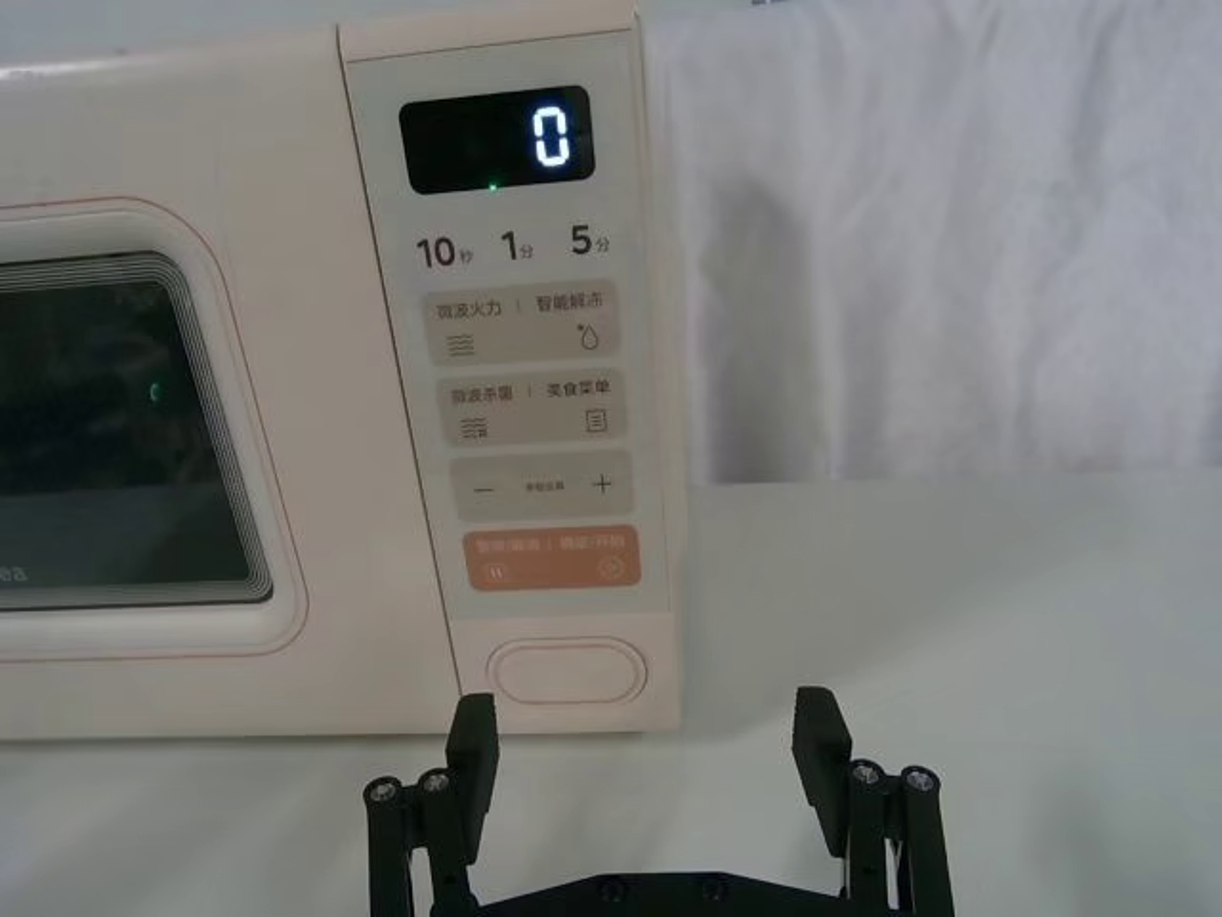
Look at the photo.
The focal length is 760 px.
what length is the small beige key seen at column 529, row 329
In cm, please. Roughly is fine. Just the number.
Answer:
6
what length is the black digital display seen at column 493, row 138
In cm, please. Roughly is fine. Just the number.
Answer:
5
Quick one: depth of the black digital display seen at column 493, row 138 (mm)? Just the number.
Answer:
205
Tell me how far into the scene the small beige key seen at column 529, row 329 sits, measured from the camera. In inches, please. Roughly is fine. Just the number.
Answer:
9
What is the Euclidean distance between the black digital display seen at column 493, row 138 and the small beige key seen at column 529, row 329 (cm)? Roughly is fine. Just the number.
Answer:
5
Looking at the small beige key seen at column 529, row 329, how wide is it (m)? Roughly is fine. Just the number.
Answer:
0.02
